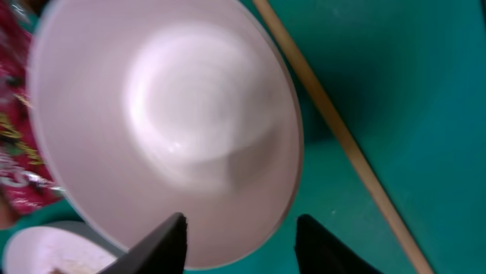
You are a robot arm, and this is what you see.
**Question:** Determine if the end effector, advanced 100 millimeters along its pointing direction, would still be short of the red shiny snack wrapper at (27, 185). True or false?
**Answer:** False.

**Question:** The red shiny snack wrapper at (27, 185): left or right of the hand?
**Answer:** left

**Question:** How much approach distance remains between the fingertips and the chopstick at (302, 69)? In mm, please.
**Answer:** 47

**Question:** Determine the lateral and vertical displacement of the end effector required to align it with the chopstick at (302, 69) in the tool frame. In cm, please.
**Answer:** 2.9 right and 5.1 up

